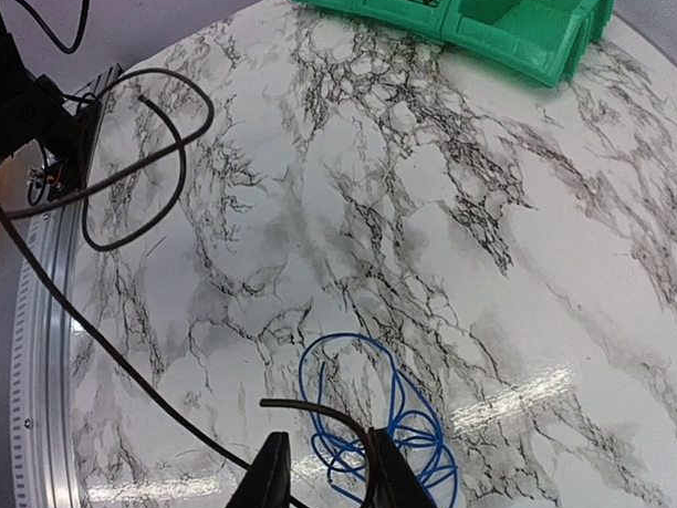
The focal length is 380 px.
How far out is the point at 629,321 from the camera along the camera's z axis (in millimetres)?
197

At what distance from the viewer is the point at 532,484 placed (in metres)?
0.174

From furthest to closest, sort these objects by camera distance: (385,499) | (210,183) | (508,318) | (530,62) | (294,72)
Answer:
(294,72)
(210,183)
(530,62)
(508,318)
(385,499)

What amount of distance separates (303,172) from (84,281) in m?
0.254

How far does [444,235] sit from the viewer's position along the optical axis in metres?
0.259

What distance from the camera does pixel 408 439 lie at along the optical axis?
0.674ft

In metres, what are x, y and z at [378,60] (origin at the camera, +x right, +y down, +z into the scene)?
(0.043, -0.202, 0.363)

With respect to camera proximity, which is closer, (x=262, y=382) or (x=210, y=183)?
(x=262, y=382)

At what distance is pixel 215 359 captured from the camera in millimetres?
260

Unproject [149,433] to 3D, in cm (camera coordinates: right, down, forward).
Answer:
(-14.3, 13.8, 24.5)

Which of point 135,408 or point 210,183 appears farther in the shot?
point 210,183

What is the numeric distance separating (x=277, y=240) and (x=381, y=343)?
11.4cm

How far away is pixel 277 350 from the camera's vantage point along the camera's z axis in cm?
25.2

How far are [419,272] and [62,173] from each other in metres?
0.478

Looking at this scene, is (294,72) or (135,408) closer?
(135,408)

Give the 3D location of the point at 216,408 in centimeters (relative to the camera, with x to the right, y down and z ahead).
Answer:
(-8.5, 10.8, 24.3)

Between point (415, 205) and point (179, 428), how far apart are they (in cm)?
23.9

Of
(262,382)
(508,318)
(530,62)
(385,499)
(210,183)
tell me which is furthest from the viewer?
(210,183)

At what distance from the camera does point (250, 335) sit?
0.858 ft

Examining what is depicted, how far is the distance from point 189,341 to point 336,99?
25.6 cm

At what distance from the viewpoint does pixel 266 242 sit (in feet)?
0.964

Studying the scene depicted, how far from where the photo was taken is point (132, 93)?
19.24 inches

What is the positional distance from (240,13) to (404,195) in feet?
1.499
